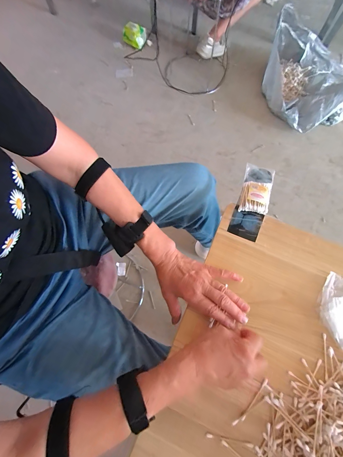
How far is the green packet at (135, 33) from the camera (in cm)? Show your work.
Edges: (123, 29), (145, 41)
True span ≈ 15.4 cm
Span in the image = sqrt((145 - 123)^2 + (41 - 29)^2) = 25 px
Focal length ≈ 220 px
Depth = focal length * true span / span in the image = 220 * 15.4 / 25 = 135.5 cm
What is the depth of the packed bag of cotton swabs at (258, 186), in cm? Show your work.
Edges: (259, 167), (251, 212)
True span ≈ 10.0 cm
Span in the image = sqrt((259 - 251)^2 + (212 - 167)^2) = 46 px
Depth = focal length * true span / span in the image = 220 * 10.0 / 46 = 47.8 cm
